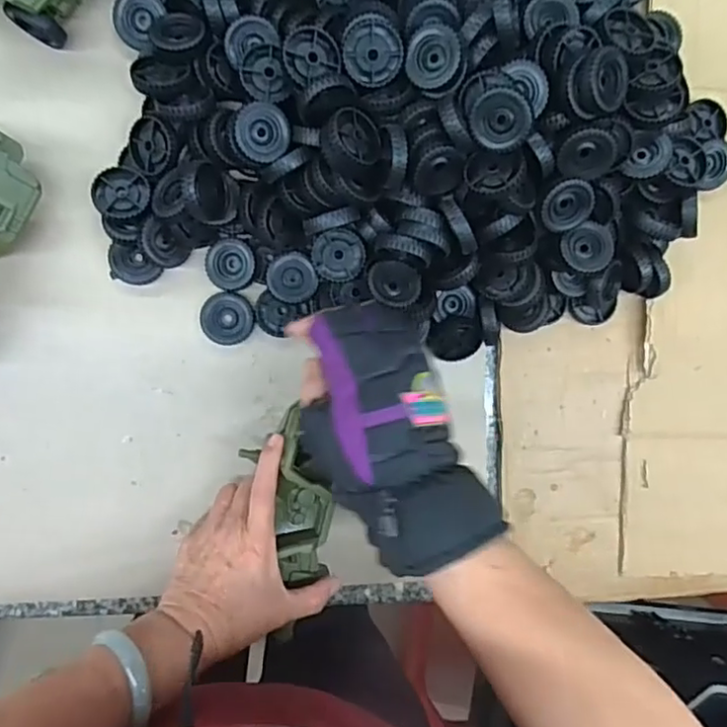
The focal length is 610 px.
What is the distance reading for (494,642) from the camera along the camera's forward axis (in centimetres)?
34.4

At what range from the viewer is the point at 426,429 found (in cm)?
40.2

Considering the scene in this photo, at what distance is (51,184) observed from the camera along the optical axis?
1.655 feet

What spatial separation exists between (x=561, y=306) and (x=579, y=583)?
25.8 centimetres

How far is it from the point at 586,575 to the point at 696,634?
326 millimetres

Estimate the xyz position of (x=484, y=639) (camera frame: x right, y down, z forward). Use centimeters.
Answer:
(6.9, 15.7, 34.9)

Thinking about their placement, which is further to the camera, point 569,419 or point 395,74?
point 569,419

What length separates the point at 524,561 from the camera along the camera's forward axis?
0.37m

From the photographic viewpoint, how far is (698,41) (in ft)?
1.86

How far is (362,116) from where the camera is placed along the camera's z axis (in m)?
0.46

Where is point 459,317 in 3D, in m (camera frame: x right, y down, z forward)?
(0.084, -0.040, 0.534)

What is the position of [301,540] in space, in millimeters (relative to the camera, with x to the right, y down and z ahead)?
(-49, 140, 485)

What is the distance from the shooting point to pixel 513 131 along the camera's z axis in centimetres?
43.3

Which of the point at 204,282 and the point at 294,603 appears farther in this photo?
the point at 204,282

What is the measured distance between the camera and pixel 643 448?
57.4 cm

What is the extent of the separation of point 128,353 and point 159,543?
6.55 inches

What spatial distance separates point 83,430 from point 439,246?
0.33 meters

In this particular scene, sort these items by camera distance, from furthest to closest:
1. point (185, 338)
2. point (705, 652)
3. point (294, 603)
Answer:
point (705, 652), point (185, 338), point (294, 603)

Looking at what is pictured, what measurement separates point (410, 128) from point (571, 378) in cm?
26.9

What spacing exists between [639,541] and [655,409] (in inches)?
4.94

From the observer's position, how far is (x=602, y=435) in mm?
572

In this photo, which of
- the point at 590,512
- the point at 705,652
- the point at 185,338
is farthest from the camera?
the point at 705,652

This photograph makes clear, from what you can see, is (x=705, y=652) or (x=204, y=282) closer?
(x=204, y=282)
